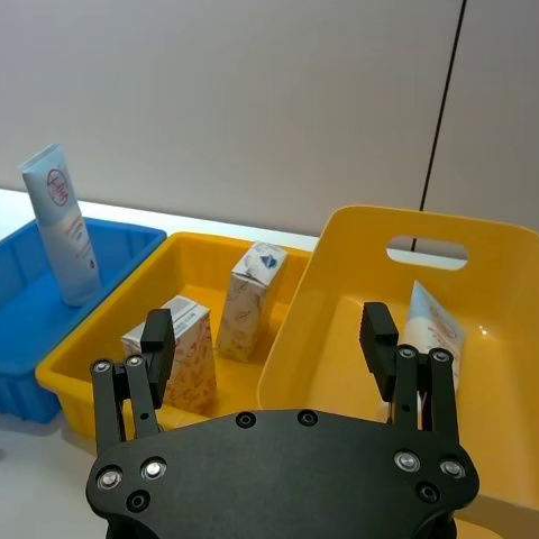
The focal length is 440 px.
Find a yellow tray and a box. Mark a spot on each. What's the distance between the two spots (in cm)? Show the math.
Yellow tray: pixel (533, 373), depth ≈ 35.2 cm
Box: pixel (254, 274), depth ≈ 37.3 cm
Gap across the image ≈ 23.9 cm
Depth gap = 37.3 - 35.2 = 2.1 cm
Distance = sqrt(gap across the image^2 + depth gap^2) = sqrt(23.9^2 + 2.1^2) = 24.0 cm
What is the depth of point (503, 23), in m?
0.40
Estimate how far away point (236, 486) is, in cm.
9.9
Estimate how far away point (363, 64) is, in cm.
46.3
